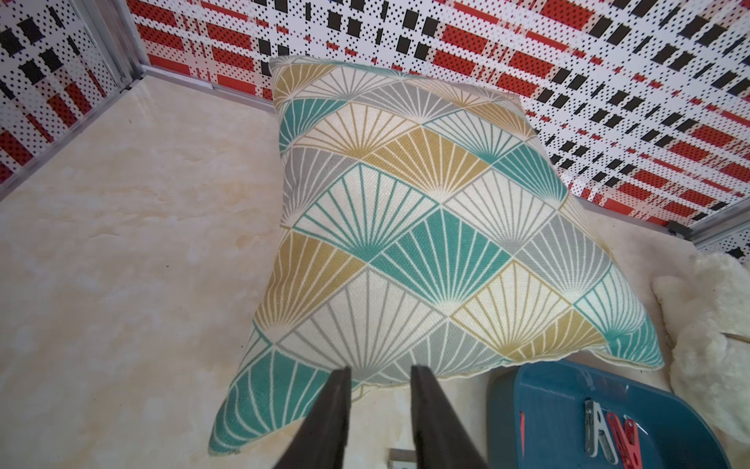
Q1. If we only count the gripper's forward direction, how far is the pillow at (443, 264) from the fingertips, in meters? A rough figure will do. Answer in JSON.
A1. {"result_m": 0.11}

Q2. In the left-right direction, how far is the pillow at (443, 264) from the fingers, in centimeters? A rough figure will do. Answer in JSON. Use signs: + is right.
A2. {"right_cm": 5}

